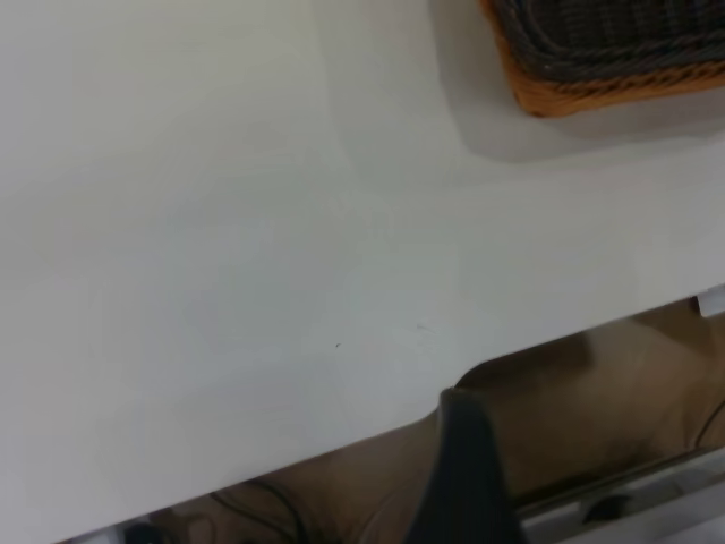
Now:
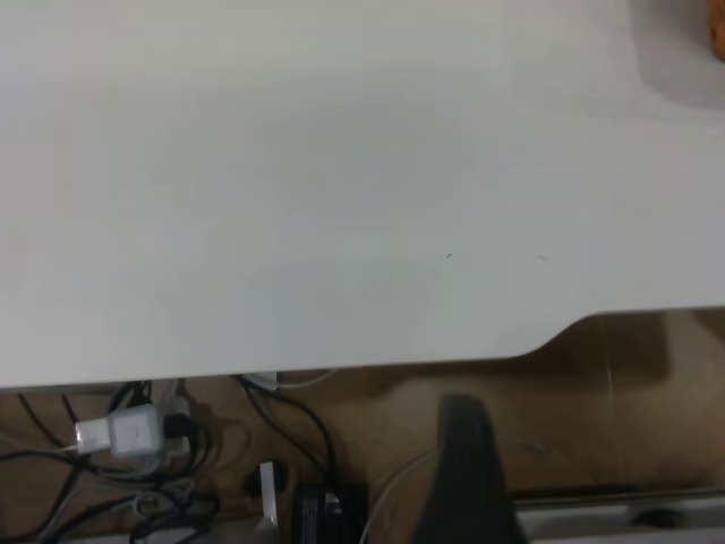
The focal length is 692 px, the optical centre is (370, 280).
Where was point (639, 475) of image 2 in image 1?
[591, 460]
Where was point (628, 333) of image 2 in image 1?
hidden
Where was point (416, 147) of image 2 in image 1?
[282, 255]
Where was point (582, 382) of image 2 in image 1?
[518, 387]
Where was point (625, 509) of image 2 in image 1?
[578, 506]
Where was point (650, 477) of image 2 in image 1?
[602, 459]
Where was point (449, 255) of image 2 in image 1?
[335, 345]
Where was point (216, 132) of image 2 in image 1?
[92, 285]
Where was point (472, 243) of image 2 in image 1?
[354, 328]
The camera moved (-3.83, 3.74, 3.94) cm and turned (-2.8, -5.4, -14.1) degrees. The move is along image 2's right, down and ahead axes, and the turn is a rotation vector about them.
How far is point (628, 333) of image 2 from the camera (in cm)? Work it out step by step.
In image 1: hidden, so can't triangulate
Estimated depth ≈ 151.4 cm
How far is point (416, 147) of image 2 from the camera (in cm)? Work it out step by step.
In image 1: (282, 255)
Lens distortion: small
Corrected for the turn = (282, 255) rotated by (2.8, 5.4, 14.1) degrees = (360, 209)
Shift in y = 209 − 147 = 62 px
Pixels from centre = 209 − 280 = -71 px
Depth = (focal length × move down − pixels from centre × move ahead) / shift = (692 × 3.74 − (-71) × 3.94) / 62 = (2588.08 − (-279.74)) / 62 = 2867.82 / 62 = 46.3 cm
